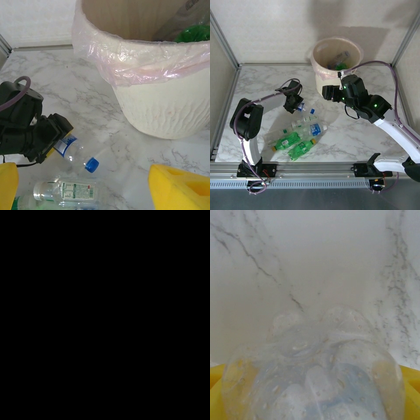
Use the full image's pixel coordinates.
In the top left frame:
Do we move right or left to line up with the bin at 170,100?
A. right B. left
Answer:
A
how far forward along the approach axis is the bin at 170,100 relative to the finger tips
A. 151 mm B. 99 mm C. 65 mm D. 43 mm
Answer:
A
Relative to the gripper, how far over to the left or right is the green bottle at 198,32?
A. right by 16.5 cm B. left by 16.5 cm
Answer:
A
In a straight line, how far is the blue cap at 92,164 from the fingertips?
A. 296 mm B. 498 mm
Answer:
A
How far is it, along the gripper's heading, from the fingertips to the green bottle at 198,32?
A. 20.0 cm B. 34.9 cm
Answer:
A
